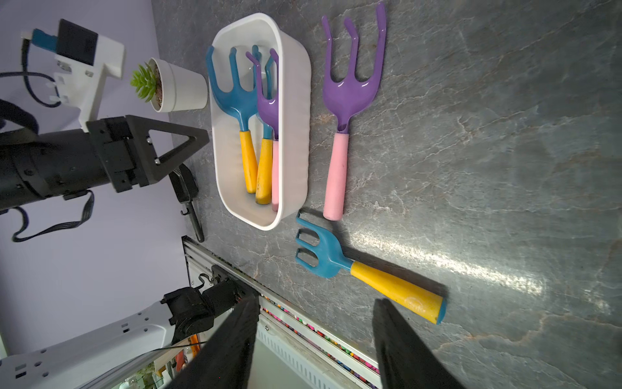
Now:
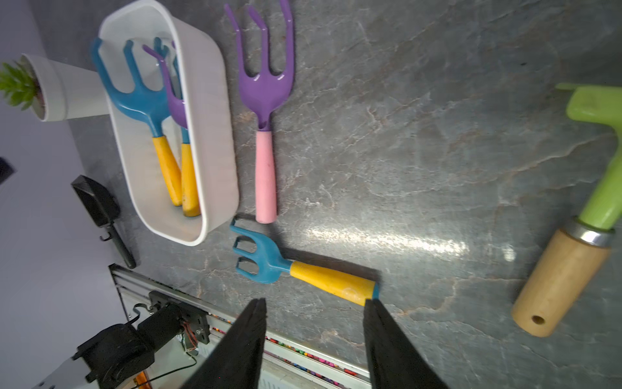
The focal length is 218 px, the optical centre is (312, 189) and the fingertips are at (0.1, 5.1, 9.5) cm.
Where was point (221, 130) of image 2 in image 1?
[301, 129]
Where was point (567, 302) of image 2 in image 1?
out of view
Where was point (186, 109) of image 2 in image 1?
[279, 109]
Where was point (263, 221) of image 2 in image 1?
[330, 217]
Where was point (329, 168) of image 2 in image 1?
[405, 175]
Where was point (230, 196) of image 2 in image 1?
[301, 190]
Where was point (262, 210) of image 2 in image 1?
[331, 207]
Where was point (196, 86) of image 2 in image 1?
[289, 89]
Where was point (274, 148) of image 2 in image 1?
[349, 150]
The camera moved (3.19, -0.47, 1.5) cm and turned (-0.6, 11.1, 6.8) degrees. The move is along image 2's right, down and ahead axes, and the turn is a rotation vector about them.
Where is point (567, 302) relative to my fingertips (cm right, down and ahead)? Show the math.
In image 1: out of view, so can't triangulate
Estimated depth ≈ 14.9 cm
Right of the camera ≈ 17.4 cm
Down from the camera ≈ 7.3 cm
From the fingertips = (right, down, depth) − fingertips = (17.4, 7.3, 14.9) − (0.1, 5.1, 9.5) = (17.3, 2.2, 5.4) cm
Is that point where the fingertips would close? no
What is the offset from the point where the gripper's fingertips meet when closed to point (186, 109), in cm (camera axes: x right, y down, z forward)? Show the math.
In image 1: (279, 109)
Lens distortion: small
Corrected for the turn = (279, 109) rotated by (0.6, -11.1, -6.8) degrees = (224, 109)
Shift in x = 224 − 186 = 38 px
Pixels from centre = 224 − 312 = -88 px
Depth = (focal length × move right − pixels from centre × move ahead) / shift = (218 × 3.19 − (-88) × 1.5) / 38 = (695.42 − (-132)) / 38 = 827.42 / 38 = 21.8 cm
Right of the camera ≈ -12.6 cm
Down from the camera ≈ -7.4 cm
From the fingertips = (right, down, depth) − fingertips = (-12.6, -7.4, 21.8) − (0.1, 5.1, 9.5) = (-12.7, -12.5, 12.3) cm
Is that point where the fingertips would close? no
